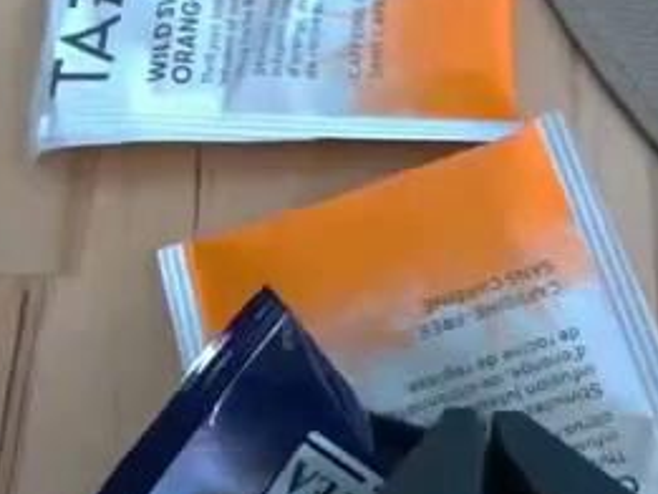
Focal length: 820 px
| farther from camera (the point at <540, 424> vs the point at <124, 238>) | The point at <124, 238>. |
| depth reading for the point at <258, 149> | 0.127 m. |
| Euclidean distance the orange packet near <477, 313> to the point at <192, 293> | 0.041 m. |
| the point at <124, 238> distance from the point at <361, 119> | 0.039 m. |
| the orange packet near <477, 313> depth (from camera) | 0.106 m. |
